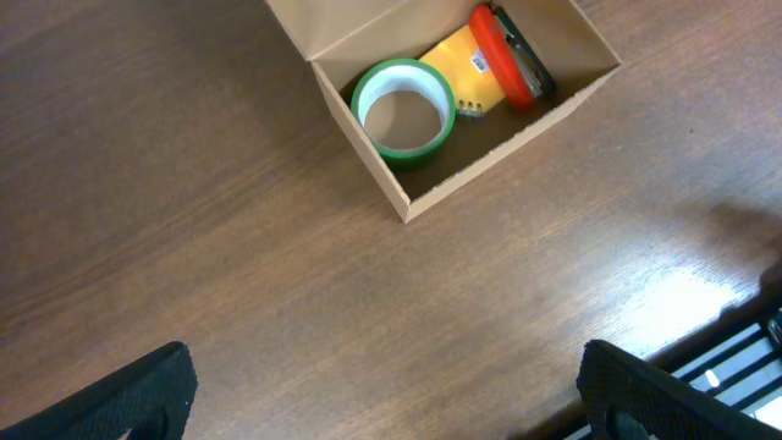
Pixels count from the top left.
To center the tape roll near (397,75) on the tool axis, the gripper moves 5 millimetres to the right and 33 millimetres up.
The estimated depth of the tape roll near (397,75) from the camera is 357 millimetres.
